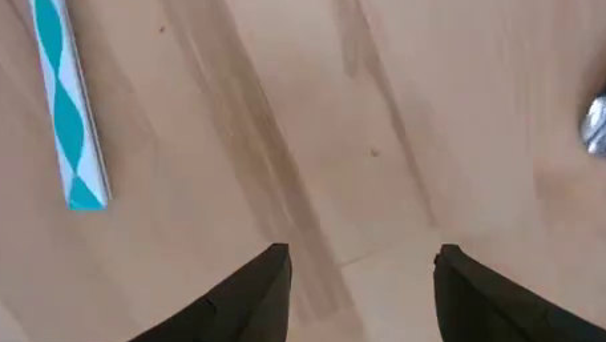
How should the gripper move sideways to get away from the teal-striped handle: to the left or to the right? right
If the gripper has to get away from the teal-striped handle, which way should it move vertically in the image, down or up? down
